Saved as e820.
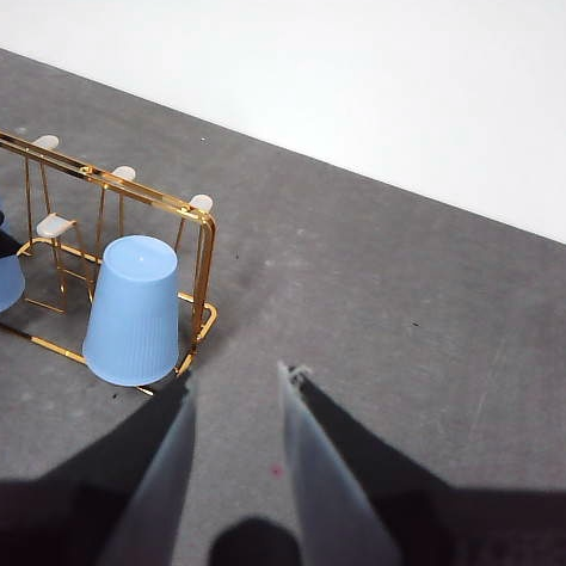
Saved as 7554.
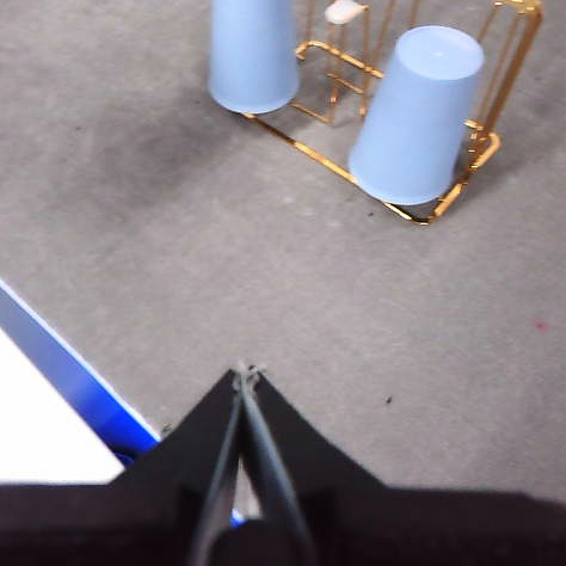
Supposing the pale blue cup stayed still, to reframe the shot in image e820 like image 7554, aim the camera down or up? Down.
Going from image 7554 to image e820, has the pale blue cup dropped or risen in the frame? Dropped.
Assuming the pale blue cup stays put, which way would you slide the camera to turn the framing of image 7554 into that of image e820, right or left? Right.
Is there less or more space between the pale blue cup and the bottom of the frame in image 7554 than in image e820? More.
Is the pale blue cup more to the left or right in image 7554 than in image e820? Right.
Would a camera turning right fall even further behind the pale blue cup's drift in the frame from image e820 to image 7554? No.
